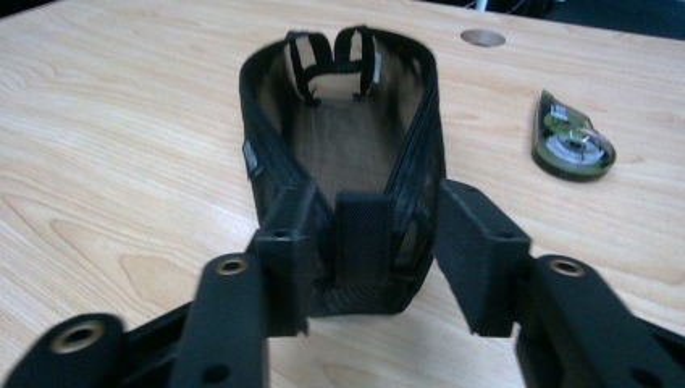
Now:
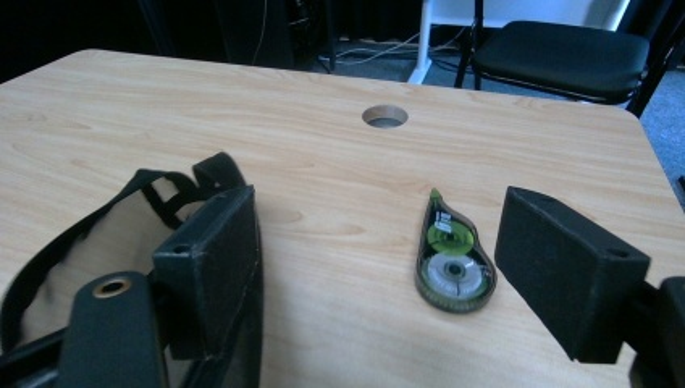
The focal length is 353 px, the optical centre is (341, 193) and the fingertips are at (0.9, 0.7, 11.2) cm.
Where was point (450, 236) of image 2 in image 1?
[566, 123]
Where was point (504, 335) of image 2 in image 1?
[620, 201]
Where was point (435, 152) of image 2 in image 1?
[537, 68]
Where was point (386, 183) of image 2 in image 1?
[493, 87]
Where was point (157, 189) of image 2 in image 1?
[299, 50]
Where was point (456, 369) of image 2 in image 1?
[578, 217]
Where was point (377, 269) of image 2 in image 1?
[494, 145]
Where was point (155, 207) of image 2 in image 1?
[296, 72]
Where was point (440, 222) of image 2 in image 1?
[555, 112]
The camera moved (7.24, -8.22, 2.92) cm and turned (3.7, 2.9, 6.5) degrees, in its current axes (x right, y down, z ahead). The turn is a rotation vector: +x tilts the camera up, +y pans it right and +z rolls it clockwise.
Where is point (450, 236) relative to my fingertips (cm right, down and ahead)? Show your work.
In image 1: (566, 123)
Lens distortion: small
Without the rotation = (566, 123) rotated by (-3.7, -2.9, -6.5) degrees = (531, 125)
Shift in y = 125 - 236 = -111 px
Pixels from centre = 125 - 193 = -68 px
Depth = (focal length * move down - pixels from centre * move ahead) / shift = (353 * (-8.22) - (-68) * 2.92) / (-111) = (-2901.66 - (-198.56)) / (-111) = -2703.1 / (-111) = 24.4 cm
Right of the camera = (x - centre x) * depth / focal length = (450 - 341) * 24.4 / 353 = 7.5 cm
Down from the camera = (y - centre y) * depth / focal length = (236 - 193) * 24.4 / 353 = 3.0 cm
Offset = (right, down, depth) - fingertips = (7.5, 3.0, 24.4) - (0.9, 0.7, 11.2) = (6.6, 2.3, 13.2) cm
Would the fingertips close on that exact spot? no
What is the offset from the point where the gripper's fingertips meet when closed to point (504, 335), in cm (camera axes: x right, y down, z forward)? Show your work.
In image 1: (620, 201)
Lens distortion: small
Without the rotation = (620, 201) rotated by (-3.7, -2.9, -6.5) degrees = (593, 194)
Shift in y = 194 - 335 = -141 px
Pixels from centre = 194 - 193 = 1 px
Depth = (focal length * move down - pixels from centre * move ahead) / shift = (353 * (-8.22) - 1 * 2.92) / (-141) = (-2901.66 - 2.92) / (-141) = -2904.58 / (-141) = 20.6 cm
Right of the camera = (x - centre x) * depth / focal length = (504 - 341) * 20.6 / 353 = 9.5 cm
Down from the camera = (y - centre y) * depth / focal length = (335 - 193) * 20.6 / 353 = 8.3 cm
Offset = (right, down, depth) - fingertips = (9.5, 8.3, 20.6) - (0.9, 0.7, 11.2) = (8.6, 7.6, 9.4) cm
Would the fingertips close on that exact spot? no
